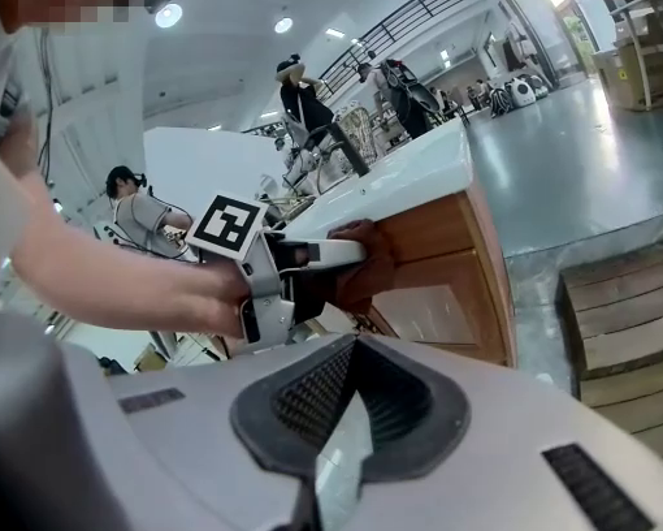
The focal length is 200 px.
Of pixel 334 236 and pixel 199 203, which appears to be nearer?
pixel 334 236

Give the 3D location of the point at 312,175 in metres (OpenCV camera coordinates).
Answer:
(-0.179, -0.783, 1.607)

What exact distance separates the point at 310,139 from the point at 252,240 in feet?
5.62

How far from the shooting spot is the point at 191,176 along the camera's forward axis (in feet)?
9.31

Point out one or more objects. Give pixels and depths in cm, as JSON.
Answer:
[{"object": "cloth", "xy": [375, 264], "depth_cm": 22.6}, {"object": "cabinet", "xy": [447, 258], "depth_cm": 20.0}]

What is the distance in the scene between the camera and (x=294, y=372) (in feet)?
0.23

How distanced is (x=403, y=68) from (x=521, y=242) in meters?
2.38

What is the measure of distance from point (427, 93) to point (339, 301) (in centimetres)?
254.0

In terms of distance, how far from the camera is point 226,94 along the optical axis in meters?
3.43

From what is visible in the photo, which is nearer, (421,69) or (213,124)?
(421,69)

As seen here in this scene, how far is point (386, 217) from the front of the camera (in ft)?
0.69

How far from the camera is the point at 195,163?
9.540ft

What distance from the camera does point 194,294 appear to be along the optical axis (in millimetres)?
164

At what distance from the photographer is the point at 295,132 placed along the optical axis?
58.94 inches

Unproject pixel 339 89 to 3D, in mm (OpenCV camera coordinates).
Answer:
(82, -4923, 4259)

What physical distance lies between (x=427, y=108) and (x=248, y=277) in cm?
244.4

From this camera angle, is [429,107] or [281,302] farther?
[429,107]

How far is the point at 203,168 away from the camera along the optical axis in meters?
3.00
